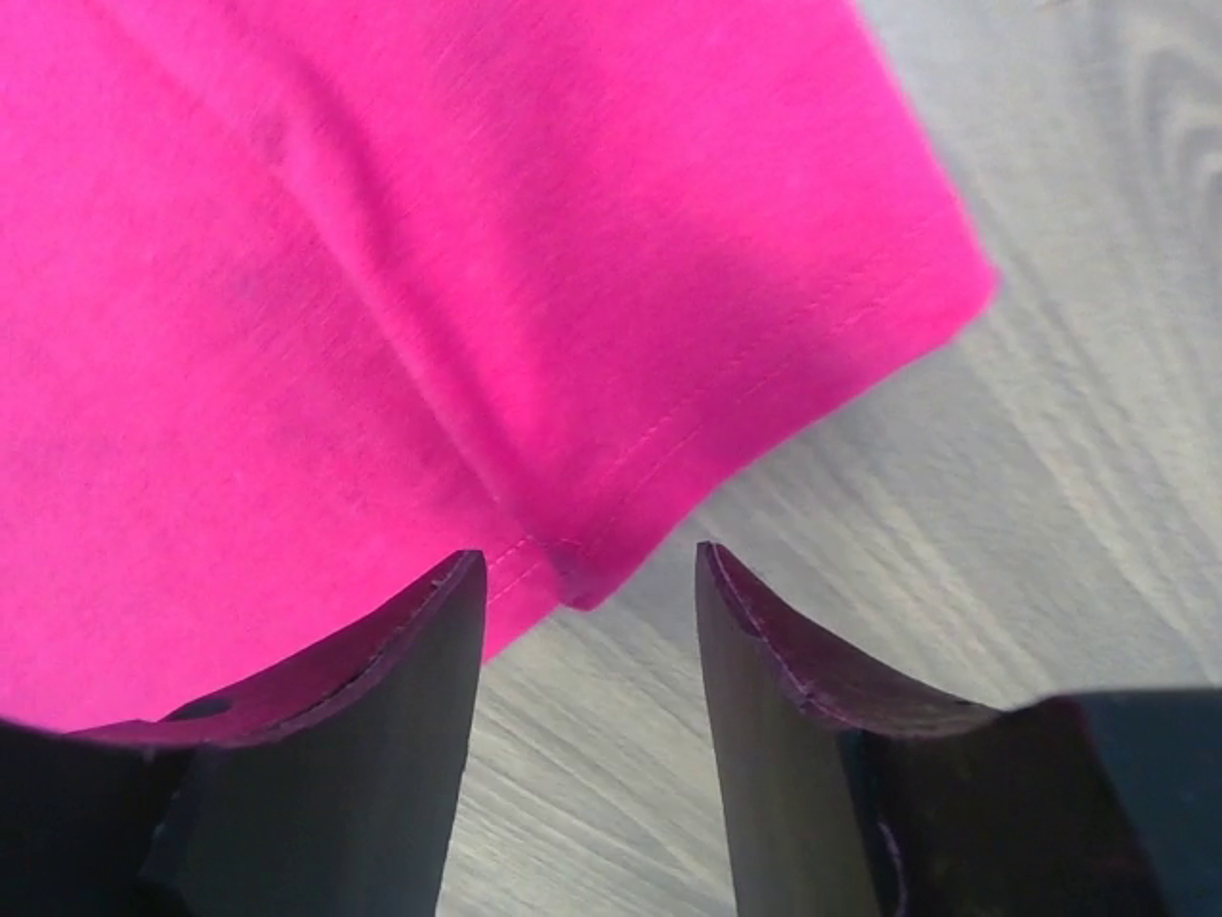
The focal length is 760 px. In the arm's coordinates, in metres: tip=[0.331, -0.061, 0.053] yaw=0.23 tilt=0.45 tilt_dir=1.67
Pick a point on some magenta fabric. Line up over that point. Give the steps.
Magenta fabric: at (384, 285)
Where the gripper would land: (586, 519)
Gap right in the image ≈ -0.037 m
Gap up in the image ≈ 0.051 m
Image right, in the arm's axes = (cos(yaw), sin(yaw)) = (cos(0.23), sin(0.23)) = (0.974, 0.228)
Image up, in the arm's axes = (-sin(yaw), cos(yaw)) = (-0.228, 0.974)
Move = gap right · image right + gap up · image up = -0.037 · (0.974, 0.228) + 0.051 · (-0.228, 0.974) = (-0.048, 0.041) m
Target = tip + move = (0.331, -0.061) + (-0.048, 0.041) = (0.283, -0.020) m
Length of the move = √((-0.048)² + 0.041²) = 0.063 m
Lined up already (within 0.02 m)? 0.063 ≥ 0.02, so no
